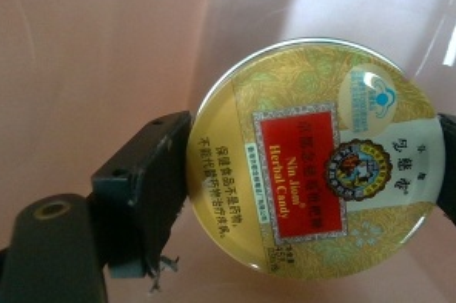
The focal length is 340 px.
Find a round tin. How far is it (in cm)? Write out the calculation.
Pixel: (316, 149)
Edges: (190, 142), (440, 175)
Apparent size = sqrt((440 - 190)^2 + (175 - 142)^2) = 252 px
True size ≈ 6.5 cm
Depth = focal length * true size / apparent size = 340 * 6.5 / 252 = 8.8 cm
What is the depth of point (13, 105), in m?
0.175
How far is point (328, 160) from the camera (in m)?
0.084
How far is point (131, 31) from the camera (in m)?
0.156
